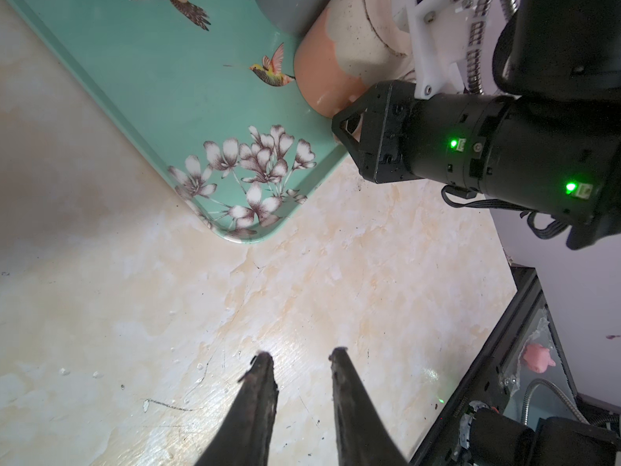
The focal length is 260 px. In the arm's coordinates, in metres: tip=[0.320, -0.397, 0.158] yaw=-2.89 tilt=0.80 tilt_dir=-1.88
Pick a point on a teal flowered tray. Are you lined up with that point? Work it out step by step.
Teal flowered tray: at (131, 76)
Where the gripper would land if lowered straight down: (214, 315)
Error right in the image ≈ -0.075 m
Error up in the image ≈ 0.174 m
Image right, in the arm's axes = (cos(yaw), sin(yaw)) = (cos(-2.89), sin(-2.89)) = (-0.969, -0.249)
Image up, in the arm's axes = (-sin(yaw), cos(yaw)) = (0.249, -0.969)
Move = error right × image right + error up × image up = -0.075 × (-0.969, -0.249) + 0.174 × (0.249, -0.969) = (0.116, -0.150) m
Target = tip + move = (0.320, -0.397) + (0.116, -0.150) = (0.436, -0.547) m
Distance to move = √(0.116² + (-0.150)²) = 0.190 m
Lined up (within 0.02 m)? 0.190 ≥ 0.02, so no
